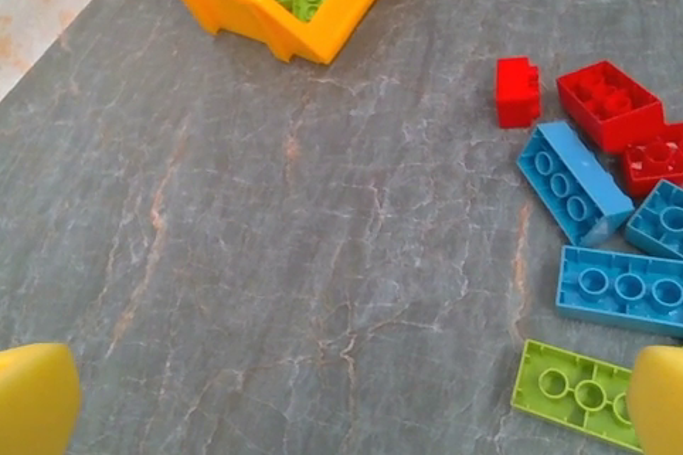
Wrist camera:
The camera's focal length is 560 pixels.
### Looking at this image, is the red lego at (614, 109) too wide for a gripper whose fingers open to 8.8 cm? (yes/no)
No.

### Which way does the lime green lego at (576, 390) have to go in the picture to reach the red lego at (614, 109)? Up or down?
Up.

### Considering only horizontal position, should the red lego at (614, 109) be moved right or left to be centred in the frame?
Left.

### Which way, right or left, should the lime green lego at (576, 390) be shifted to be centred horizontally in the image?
Left.

